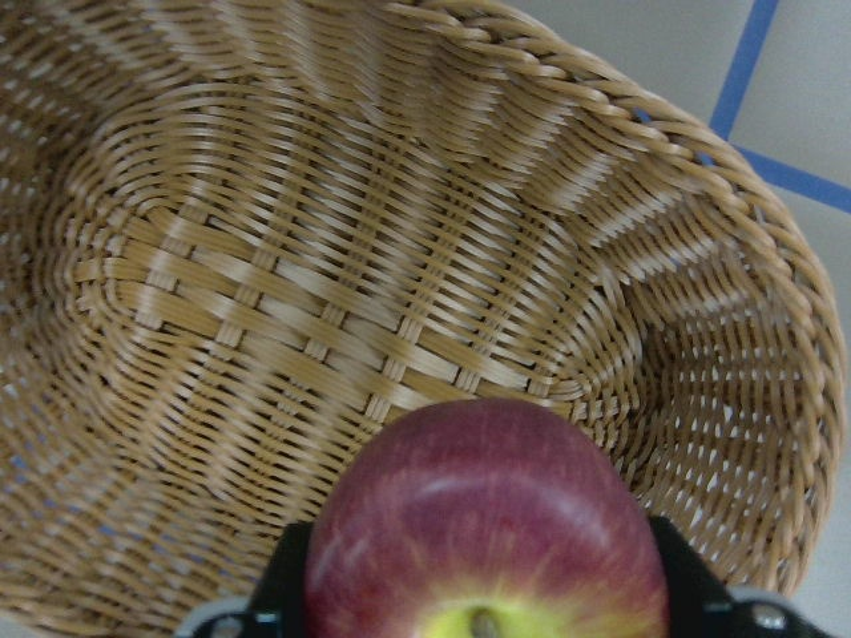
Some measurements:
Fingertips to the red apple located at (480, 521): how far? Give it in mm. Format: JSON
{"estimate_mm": 55}

